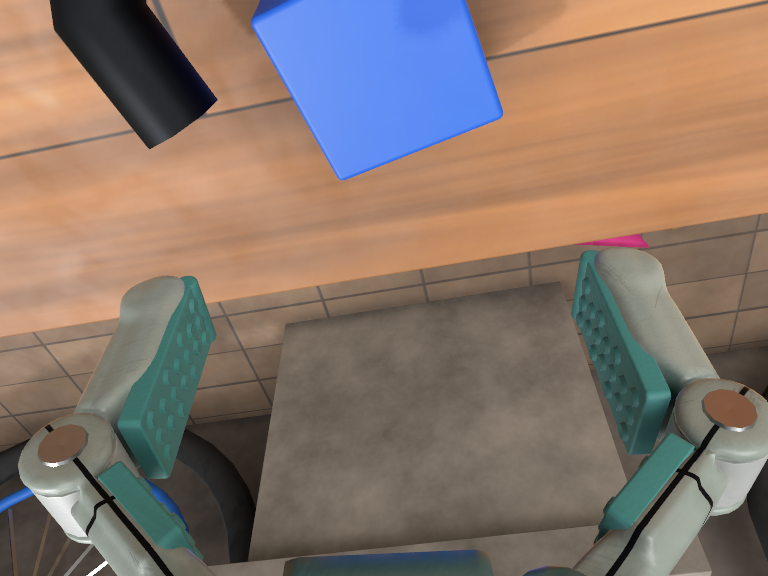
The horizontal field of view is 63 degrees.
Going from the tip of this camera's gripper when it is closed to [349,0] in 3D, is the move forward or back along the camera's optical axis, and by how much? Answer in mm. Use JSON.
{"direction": "forward", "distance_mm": 43}

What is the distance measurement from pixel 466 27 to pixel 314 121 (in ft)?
0.166

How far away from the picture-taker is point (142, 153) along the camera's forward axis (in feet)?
0.794

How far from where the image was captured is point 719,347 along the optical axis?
1.449 metres

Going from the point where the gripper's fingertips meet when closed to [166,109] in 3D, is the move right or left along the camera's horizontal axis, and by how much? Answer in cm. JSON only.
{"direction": "left", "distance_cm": 6.0}

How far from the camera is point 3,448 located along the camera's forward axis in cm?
169.2

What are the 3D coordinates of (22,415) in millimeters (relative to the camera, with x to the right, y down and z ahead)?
(-923, 325, 1599)

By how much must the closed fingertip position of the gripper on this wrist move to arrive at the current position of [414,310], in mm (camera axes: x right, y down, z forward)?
(64, 47, 1216)

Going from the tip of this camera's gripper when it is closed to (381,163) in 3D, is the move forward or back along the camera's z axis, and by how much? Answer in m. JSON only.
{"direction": "forward", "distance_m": 0.075}

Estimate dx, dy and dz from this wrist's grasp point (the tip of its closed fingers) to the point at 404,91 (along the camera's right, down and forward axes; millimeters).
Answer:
(5, -57, 59)

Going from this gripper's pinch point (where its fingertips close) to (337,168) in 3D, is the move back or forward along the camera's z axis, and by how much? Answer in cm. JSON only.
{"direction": "forward", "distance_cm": 7.6}

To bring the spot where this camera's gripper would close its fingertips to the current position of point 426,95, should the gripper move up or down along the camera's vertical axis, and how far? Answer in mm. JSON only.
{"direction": "up", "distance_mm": 56}

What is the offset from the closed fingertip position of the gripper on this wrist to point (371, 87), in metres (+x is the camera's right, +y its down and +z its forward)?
(-0.005, -0.058, 0.058)

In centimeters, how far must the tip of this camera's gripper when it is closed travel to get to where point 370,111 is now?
8.2

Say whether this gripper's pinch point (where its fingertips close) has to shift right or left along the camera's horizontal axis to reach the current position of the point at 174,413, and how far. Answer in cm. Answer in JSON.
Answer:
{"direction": "left", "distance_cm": 3.5}

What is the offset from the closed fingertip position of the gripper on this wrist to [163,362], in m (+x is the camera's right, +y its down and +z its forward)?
(-0.036, 0.011, -0.020)

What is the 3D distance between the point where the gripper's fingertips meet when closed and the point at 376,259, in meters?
0.158

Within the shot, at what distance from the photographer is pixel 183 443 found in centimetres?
141.2

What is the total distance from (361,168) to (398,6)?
0.049 metres

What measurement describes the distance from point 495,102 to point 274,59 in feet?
0.210
